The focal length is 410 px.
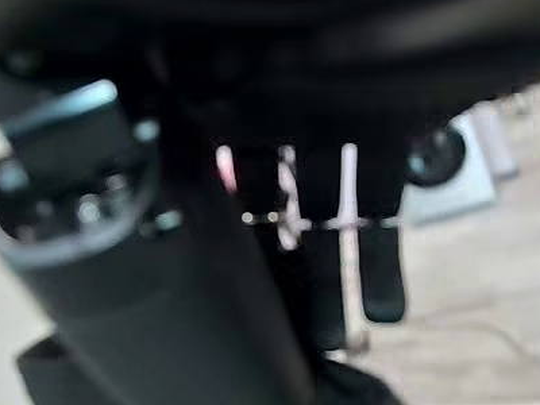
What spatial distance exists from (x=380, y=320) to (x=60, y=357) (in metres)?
0.097

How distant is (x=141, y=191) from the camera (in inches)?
2.48

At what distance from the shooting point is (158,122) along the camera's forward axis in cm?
6.4

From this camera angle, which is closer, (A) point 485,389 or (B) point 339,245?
(B) point 339,245

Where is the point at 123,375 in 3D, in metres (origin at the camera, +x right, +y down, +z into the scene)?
(-0.026, 0.031, 0.073)

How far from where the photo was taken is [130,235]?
6.2 centimetres

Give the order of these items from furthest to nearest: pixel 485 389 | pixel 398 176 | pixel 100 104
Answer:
pixel 485 389 → pixel 398 176 → pixel 100 104

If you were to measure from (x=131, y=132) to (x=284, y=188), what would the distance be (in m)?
0.063

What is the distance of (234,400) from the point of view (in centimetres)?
8.2

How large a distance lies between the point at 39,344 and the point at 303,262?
0.078 meters

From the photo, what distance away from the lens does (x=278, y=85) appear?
0.062 m

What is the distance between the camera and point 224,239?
0.073 meters

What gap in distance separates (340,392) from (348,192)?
0.189ft

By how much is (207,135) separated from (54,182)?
0.078 feet

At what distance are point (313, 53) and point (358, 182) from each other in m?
0.062

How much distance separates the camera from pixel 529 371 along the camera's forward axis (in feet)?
2.561

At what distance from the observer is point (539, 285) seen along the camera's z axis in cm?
96.2

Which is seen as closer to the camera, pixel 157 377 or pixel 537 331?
pixel 157 377

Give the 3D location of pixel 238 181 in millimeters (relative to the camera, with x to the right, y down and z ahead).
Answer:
(-8, -6, 113)

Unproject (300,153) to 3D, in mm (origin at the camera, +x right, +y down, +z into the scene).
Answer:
(8, -12, 101)

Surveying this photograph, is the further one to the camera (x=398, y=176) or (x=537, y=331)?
(x=537, y=331)

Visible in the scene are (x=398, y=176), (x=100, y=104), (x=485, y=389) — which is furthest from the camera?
(x=485, y=389)

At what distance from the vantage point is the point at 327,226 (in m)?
0.120
